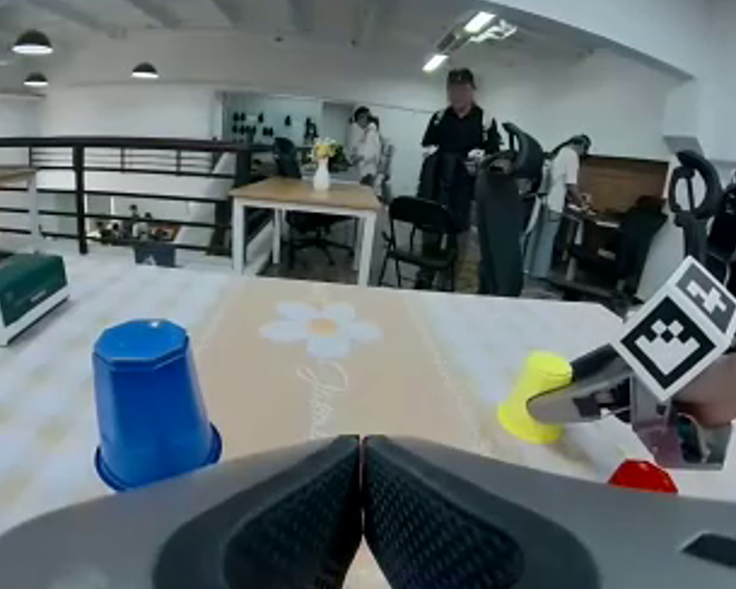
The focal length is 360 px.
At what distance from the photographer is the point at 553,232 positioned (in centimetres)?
333.4

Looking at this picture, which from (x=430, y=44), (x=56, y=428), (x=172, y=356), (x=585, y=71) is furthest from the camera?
(x=430, y=44)

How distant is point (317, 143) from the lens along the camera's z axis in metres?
2.02

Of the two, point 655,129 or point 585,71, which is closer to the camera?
point 655,129

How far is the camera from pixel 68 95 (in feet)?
12.71

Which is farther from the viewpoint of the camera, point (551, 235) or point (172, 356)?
point (551, 235)

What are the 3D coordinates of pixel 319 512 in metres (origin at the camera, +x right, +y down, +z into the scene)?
(-0.012, 0.057, 0.089)

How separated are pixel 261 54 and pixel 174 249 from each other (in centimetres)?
330.0

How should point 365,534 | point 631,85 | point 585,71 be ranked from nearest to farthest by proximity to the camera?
point 365,534 → point 631,85 → point 585,71

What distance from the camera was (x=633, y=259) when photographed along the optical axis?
2.90m

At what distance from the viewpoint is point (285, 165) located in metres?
2.66

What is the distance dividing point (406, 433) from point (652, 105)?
12.987ft

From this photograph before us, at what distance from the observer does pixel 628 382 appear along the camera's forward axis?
0.862 feet

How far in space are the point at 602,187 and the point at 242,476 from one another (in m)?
4.36

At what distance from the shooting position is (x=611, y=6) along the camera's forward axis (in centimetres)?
184.0

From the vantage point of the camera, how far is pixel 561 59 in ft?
12.28

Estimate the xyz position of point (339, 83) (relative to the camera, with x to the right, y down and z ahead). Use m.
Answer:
(-0.360, -2.709, 4.215)

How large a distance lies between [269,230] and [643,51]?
11.027ft

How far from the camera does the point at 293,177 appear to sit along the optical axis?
2656mm

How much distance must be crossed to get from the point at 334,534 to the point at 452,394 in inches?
13.54

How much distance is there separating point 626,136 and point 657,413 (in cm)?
402.3

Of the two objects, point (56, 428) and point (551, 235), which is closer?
point (56, 428)

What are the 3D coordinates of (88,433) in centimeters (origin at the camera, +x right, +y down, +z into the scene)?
(-24.9, 13.0, 27.2)
